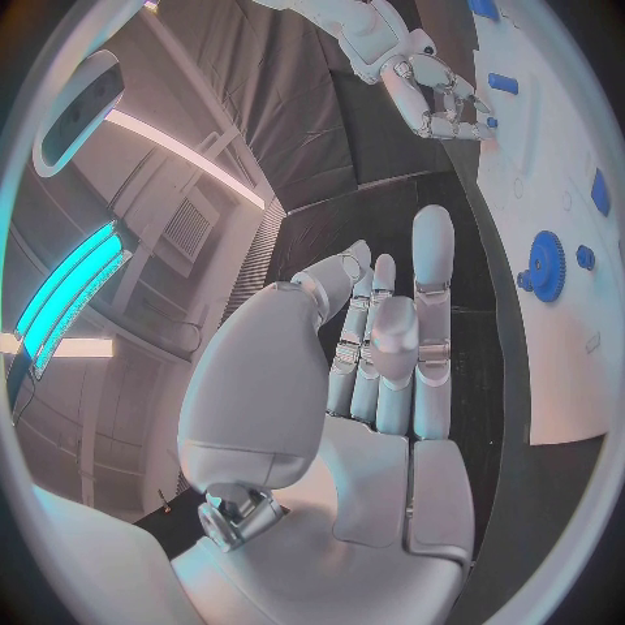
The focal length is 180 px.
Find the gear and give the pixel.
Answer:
(546, 264)

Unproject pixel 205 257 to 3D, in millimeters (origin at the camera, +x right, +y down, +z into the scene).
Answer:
(-1193, -488, 1651)

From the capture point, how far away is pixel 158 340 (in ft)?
4.140

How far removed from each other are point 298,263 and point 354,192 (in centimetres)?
60.2

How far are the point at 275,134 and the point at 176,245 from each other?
1.266 m

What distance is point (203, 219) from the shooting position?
63.80 inches

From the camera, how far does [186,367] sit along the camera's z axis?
4.418 feet

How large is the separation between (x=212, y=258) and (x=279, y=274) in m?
1.001

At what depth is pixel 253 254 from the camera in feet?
5.079

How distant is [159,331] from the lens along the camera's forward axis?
128.4 centimetres

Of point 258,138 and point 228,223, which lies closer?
point 258,138

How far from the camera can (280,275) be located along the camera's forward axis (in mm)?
1204

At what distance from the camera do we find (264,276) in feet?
4.295

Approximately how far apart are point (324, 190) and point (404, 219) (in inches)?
25.66

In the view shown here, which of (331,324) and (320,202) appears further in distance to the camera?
(320,202)

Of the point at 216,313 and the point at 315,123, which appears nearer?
the point at 315,123

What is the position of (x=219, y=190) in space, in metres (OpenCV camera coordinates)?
(-1.176, -1.203, 1.776)

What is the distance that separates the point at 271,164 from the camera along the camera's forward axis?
1142 mm
